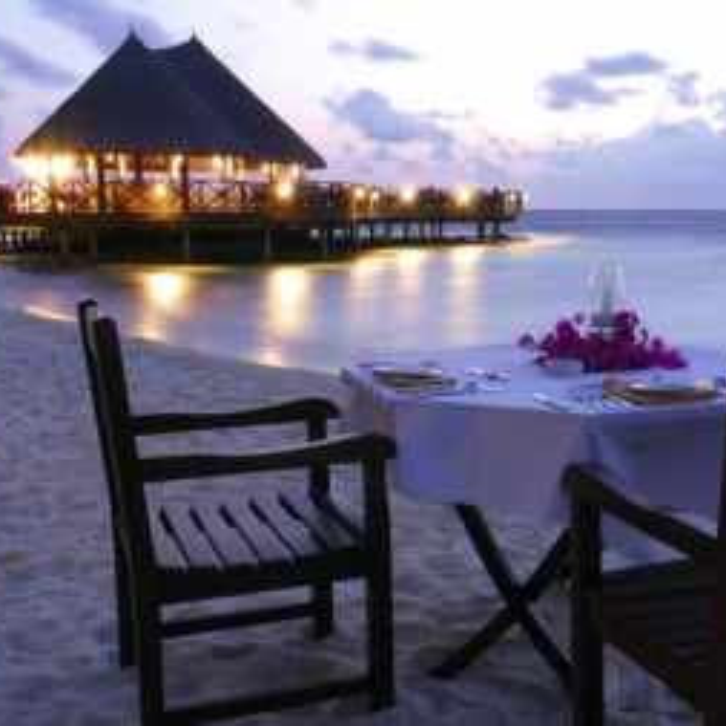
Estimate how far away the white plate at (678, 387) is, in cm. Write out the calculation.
Endpoints: (627, 387), (717, 389)
Real span ≈ 19.5 cm
Span in the image = √((717 - 627)² + (389 - 387)²) = 90 px
Focal length ≈ 1050 px
Depth = focal length · real span / span in the image = 1050 · 19.5 / 90 = 227.5 cm
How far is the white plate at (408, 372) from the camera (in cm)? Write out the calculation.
Endpoints: (373, 369), (444, 373)
Real span ≈ 17.0 cm
Span in the image = √((444 - 373)² + (373 - 369)²) = 71 px
Depth = focal length · real span / span in the image = 1050 · 17.0 / 71 = 251.4 cm
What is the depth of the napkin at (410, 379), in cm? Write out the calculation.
Endpoints: (373, 376), (457, 380)
Real span ≈ 19.4 cm
Span in the image = √((457 - 373)² + (380 - 376)²) = 84 px
Depth = focal length · real span / span in the image = 1050 · 19.4 / 84 = 242.5 cm
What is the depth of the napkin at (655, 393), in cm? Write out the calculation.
Endpoints: (603, 389), (719, 395)
Real span ≈ 24.5 cm
Span in the image = √((719 - 603)² + (395 - 389)²) = 116 px
Depth = focal length · real span / span in the image = 1050 · 24.5 / 116 = 221.8 cm
